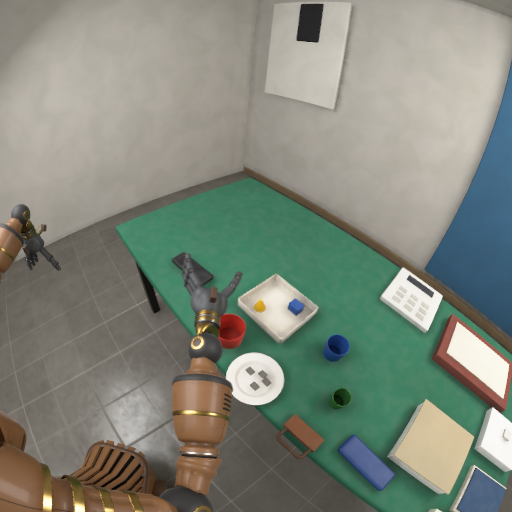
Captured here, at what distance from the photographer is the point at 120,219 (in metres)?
2.672

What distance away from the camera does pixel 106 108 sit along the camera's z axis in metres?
1.973

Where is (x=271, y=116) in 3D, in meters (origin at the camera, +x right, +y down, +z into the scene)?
(0.196, -1.764, 2.965)

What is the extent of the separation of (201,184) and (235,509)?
3451mm

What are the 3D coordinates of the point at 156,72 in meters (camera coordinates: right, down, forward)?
(-1.028, -1.895, 2.084)

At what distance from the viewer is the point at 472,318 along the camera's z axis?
196.8cm

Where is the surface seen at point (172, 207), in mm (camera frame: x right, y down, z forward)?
(-507, -295, 1507)

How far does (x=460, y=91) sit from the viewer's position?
4.389ft

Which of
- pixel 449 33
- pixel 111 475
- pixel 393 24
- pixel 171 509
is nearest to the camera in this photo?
pixel 171 509

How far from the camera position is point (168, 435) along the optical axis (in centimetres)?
120.0

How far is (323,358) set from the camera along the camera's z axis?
2.856ft

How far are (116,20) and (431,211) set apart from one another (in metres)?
3.468

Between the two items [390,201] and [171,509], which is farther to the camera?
[390,201]

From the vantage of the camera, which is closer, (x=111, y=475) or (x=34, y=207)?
(x=111, y=475)

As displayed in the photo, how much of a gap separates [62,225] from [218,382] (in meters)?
2.817

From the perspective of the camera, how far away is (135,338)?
1654mm

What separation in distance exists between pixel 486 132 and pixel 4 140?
409.4 centimetres

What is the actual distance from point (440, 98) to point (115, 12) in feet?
9.764

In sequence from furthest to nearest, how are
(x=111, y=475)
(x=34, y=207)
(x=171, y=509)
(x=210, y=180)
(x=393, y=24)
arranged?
1. (x=210, y=180)
2. (x=34, y=207)
3. (x=393, y=24)
4. (x=111, y=475)
5. (x=171, y=509)

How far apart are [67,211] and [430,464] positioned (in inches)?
130.76

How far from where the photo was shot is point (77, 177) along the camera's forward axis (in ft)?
7.075

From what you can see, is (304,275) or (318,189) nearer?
(304,275)

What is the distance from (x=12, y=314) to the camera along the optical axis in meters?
1.554
